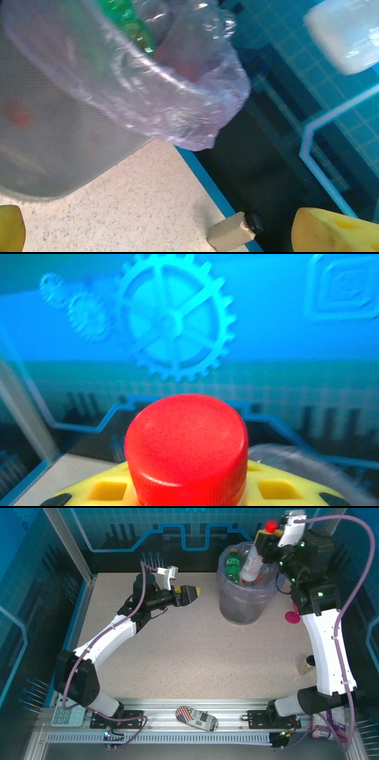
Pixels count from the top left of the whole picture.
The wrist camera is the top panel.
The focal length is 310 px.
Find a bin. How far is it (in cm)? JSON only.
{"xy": [41, 118], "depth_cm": 28.9}
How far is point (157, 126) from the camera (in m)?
0.250
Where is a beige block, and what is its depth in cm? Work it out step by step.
Position in the image: (231, 232)
Edge pixels: (210, 244), (260, 218)
Size in pixels = √((260 − 210)² + (244 − 218)²) = 56 px
True size ≈ 11.0 cm
Depth = focal length × true size / size in pixels = 310 × 11.0 / 56 = 60.9 cm
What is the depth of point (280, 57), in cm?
63.8
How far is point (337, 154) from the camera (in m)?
0.622
